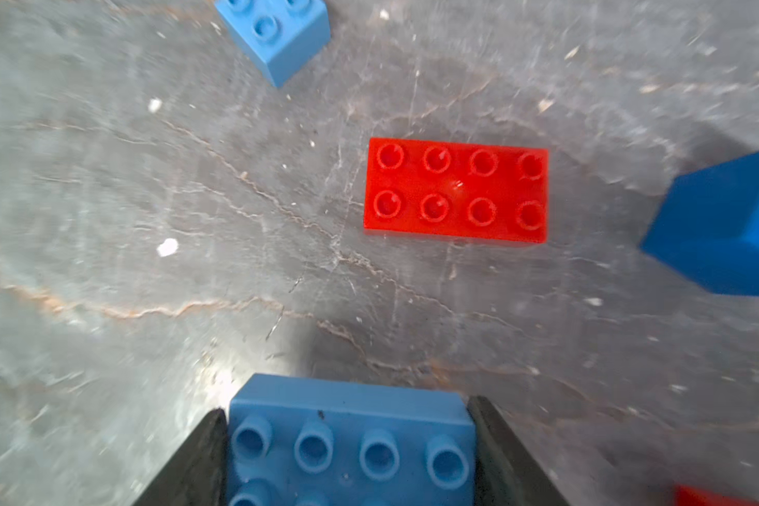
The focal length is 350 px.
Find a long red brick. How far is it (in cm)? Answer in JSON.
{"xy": [458, 189], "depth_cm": 12.5}
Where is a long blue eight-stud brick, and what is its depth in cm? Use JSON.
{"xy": [350, 467], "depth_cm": 9.1}
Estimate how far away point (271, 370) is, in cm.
14.0
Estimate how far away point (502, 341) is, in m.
0.137
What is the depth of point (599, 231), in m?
0.140
